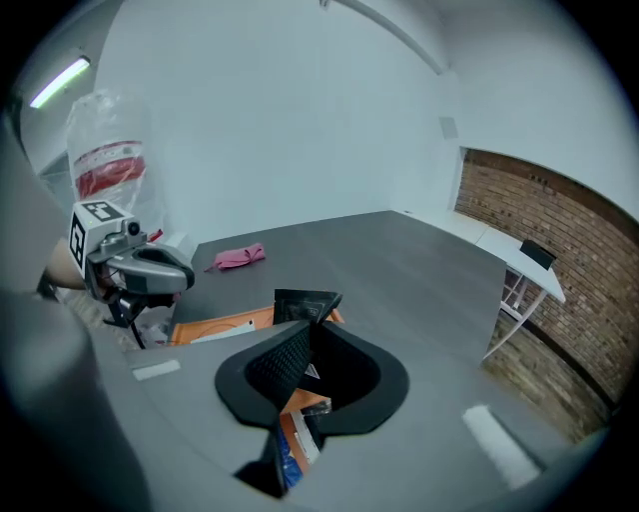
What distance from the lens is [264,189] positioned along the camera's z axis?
59.7 cm

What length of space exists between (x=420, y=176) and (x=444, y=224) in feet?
1.525

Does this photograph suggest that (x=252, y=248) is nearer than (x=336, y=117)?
Yes

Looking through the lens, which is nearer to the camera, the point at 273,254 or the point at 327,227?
the point at 273,254

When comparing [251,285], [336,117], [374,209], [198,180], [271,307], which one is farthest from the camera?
[374,209]

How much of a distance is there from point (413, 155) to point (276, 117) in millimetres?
943

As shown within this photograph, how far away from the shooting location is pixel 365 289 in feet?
1.163

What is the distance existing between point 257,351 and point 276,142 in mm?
686

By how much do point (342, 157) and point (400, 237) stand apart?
474 mm

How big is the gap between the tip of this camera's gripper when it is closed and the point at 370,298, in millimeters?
261

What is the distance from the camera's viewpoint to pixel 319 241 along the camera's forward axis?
57.4 cm

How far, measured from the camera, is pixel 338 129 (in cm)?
59.9

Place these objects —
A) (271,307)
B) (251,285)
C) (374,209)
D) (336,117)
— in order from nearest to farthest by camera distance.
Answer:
(271,307) → (251,285) → (336,117) → (374,209)

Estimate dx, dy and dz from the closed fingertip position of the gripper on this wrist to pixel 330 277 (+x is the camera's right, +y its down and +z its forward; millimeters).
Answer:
(39, 20, 291)

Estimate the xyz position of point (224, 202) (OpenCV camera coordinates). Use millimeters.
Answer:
(-389, -196, 547)

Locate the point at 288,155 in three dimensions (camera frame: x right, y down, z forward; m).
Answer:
(-0.131, -0.400, 0.572)

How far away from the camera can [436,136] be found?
2.908 feet

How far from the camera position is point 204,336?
0.540 feet

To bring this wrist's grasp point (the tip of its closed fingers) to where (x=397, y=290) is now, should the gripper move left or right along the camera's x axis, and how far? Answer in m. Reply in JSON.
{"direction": "right", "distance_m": 0.203}

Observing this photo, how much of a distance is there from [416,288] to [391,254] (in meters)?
0.167

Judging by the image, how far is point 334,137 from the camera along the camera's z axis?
0.613m

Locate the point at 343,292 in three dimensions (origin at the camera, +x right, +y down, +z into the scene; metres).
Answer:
(0.059, 0.100, 0.348)

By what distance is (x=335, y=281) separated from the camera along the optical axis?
38.2cm

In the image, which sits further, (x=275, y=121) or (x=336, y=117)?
(x=336, y=117)

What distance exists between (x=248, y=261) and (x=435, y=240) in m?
0.768

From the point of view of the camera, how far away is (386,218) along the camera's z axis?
0.826 metres

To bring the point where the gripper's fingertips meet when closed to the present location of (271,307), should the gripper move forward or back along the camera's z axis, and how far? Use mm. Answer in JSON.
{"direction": "forward", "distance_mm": 109}
